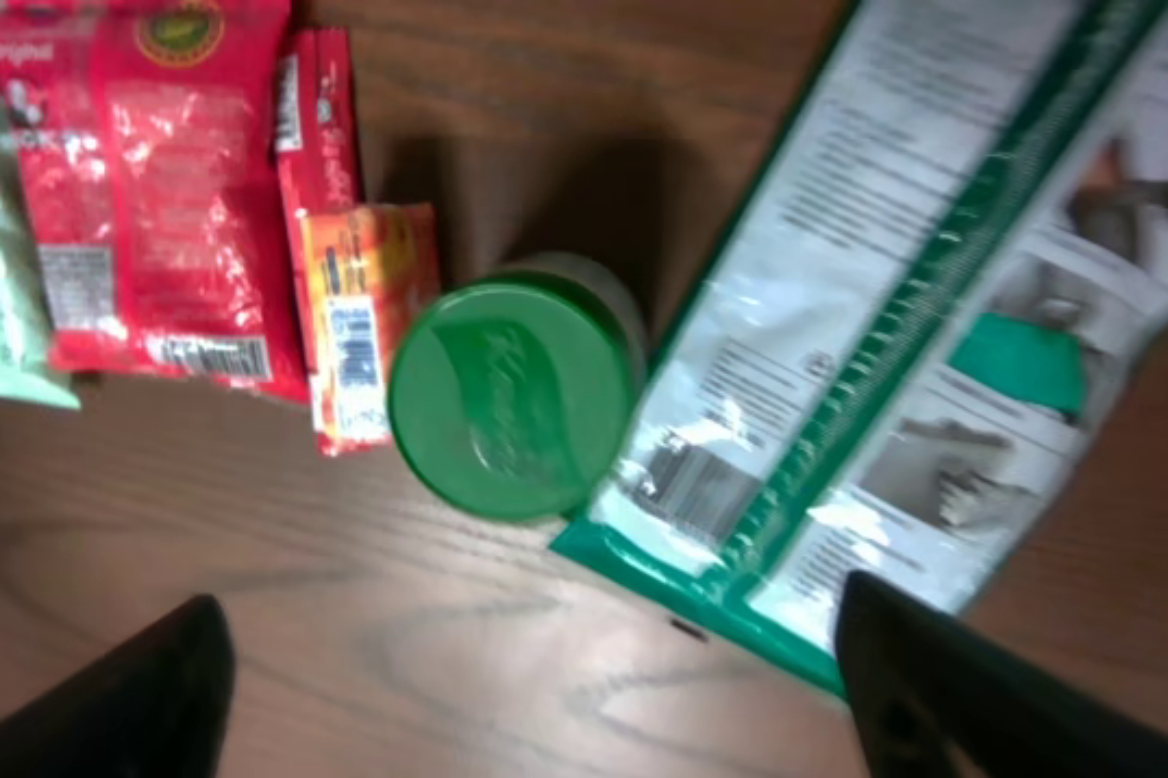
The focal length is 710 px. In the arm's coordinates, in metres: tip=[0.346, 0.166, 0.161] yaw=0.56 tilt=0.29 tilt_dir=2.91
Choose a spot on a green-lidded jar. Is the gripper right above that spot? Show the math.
Green-lidded jar: pixel (518, 368)
Spot straight below the gripper: (589, 451)
Offset right in the image ~ -0.019 m
Offset up in the image ~ 0.021 m
Image right, in the arm's axes = (cos(yaw), sin(yaw)) = (cos(0.56), sin(0.56)) = (0.847, 0.531)
Image up, in the arm's axes = (-sin(yaw), cos(yaw)) = (-0.531, 0.847)
Move = offset right * image right + offset up * image up = -0.019 * (0.847, 0.531) + 0.021 * (-0.531, 0.847) = (-0.027, 0.008) m
Goal = tip + move = (0.346, 0.166) + (-0.027, 0.008) = (0.319, 0.174) m
Distance to move = sqrt((-0.027)**2 + 0.008**2) = 0.028 m
Lined up (within 0.02 m)? 0.028 >= 0.02, so no
